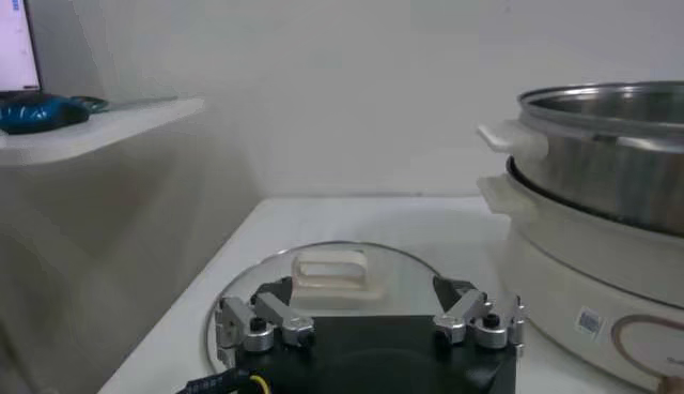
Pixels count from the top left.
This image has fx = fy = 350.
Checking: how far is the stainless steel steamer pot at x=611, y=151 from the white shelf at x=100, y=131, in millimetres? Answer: Between the stainless steel steamer pot at x=611, y=151 and the white shelf at x=100, y=131, the distance is 460 millimeters.
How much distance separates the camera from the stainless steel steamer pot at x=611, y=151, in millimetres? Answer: Measured from the camera, the stainless steel steamer pot at x=611, y=151 is 245 millimeters away.
